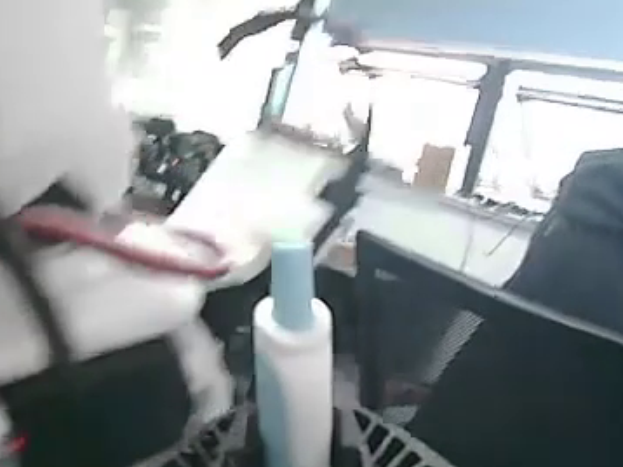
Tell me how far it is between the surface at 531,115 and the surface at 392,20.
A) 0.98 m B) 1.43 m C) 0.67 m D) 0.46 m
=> C) 0.67 m
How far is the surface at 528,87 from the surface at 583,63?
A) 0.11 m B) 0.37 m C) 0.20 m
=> C) 0.20 m
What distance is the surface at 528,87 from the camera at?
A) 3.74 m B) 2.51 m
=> B) 2.51 m
